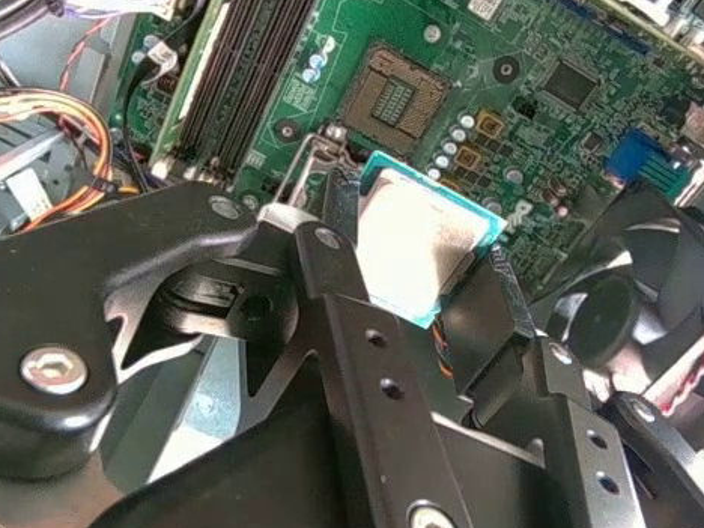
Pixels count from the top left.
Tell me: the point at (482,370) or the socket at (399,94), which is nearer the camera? point at (482,370)
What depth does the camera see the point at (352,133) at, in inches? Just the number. 11.5
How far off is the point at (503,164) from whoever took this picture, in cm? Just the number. 29.3
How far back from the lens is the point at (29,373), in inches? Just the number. 2.5
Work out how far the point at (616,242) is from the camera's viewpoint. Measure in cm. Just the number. 24.6
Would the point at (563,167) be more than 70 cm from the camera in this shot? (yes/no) no
